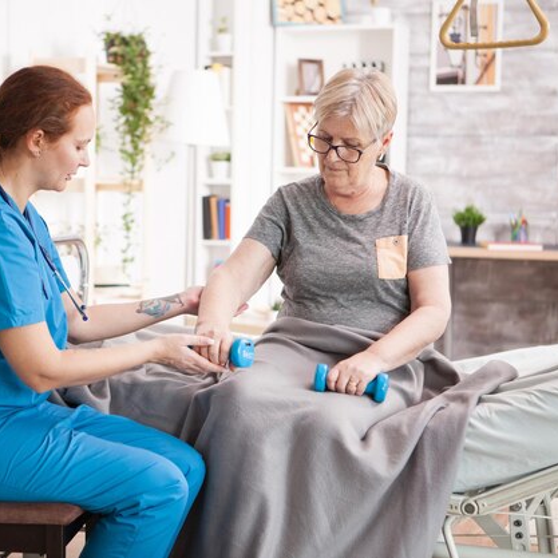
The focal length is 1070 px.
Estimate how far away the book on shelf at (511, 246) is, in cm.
518.4
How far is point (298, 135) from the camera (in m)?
5.840
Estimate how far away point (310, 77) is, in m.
5.859
